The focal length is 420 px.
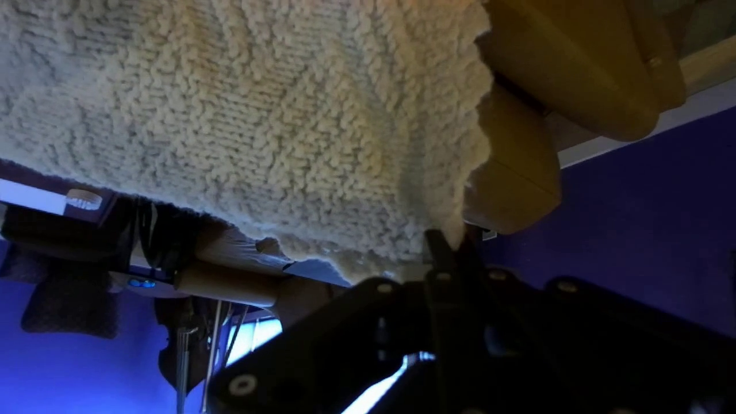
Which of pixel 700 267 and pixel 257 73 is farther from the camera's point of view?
pixel 700 267

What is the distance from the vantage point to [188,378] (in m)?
3.127

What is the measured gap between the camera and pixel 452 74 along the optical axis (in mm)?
158

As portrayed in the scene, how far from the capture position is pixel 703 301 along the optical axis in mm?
1441

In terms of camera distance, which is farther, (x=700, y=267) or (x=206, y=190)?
(x=700, y=267)

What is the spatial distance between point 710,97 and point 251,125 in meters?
1.902

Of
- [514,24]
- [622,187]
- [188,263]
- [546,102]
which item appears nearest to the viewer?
[514,24]

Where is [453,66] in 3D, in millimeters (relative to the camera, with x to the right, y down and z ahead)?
(32, -54, 158)

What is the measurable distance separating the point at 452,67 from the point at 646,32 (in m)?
0.421

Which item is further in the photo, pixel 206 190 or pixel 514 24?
pixel 514 24

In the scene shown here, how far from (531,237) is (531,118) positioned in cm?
169.3

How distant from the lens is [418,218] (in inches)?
6.60

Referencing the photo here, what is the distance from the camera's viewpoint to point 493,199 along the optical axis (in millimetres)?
420

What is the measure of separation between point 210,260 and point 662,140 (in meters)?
2.053

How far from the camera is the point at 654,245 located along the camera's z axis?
158.9cm

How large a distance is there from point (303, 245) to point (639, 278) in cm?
179.5

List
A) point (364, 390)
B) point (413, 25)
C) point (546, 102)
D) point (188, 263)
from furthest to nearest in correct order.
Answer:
point (188, 263) > point (546, 102) > point (413, 25) > point (364, 390)

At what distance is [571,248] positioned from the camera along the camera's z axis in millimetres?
1836

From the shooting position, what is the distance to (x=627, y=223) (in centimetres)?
167.6

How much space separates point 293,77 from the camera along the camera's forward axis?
0.158 m

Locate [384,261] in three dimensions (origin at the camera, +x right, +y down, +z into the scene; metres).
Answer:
(0.007, 0.021, 0.176)

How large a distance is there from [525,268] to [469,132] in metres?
1.986

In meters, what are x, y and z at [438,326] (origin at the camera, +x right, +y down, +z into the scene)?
(0.016, 0.027, 0.096)
